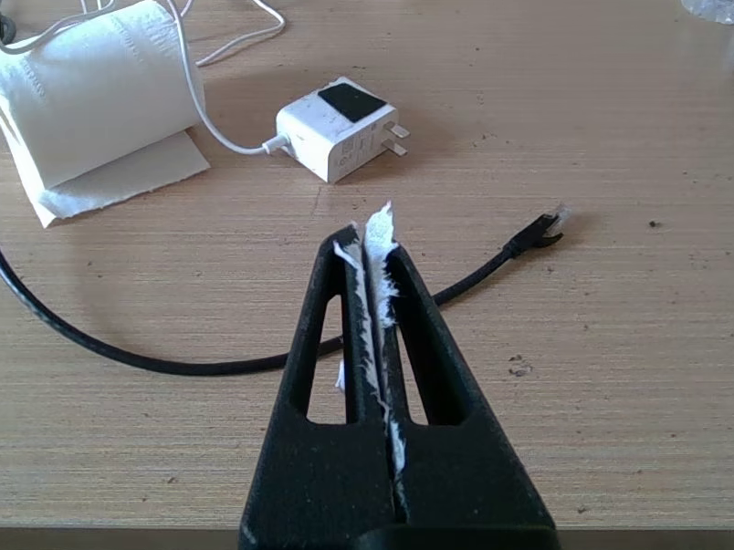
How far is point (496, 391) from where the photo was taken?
10.73 inches

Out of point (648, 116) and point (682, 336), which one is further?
point (648, 116)

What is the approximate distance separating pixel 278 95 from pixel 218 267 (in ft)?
0.511

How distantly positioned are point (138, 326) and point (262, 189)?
110 mm

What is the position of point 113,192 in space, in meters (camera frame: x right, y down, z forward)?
(-0.144, -0.047, 0.323)

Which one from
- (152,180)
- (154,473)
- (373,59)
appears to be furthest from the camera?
(373,59)

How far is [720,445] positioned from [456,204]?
170 mm

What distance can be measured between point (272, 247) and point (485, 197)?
0.128 meters

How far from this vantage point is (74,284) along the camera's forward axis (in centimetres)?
28.9

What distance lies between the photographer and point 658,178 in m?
0.374

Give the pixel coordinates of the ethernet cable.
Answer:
(26, 295)

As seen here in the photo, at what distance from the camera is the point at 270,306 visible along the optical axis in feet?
0.946

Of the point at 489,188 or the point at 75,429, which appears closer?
the point at 75,429

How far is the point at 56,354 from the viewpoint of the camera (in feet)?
0.872

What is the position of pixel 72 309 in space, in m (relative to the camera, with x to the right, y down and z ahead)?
(-0.146, 0.017, 0.280)

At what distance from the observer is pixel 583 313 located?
304 millimetres

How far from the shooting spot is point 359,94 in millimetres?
354

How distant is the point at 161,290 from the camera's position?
291mm
